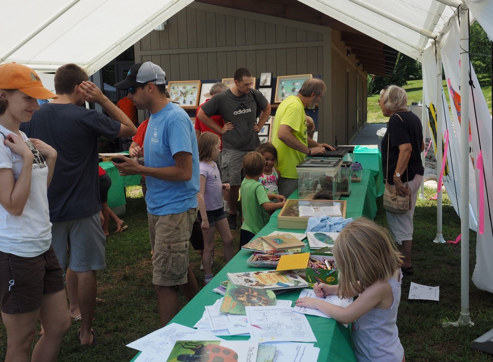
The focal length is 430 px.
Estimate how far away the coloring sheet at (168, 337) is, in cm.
161.2
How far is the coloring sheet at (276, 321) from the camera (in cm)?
170.8
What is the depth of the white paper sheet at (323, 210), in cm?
335.0
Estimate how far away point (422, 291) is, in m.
3.859
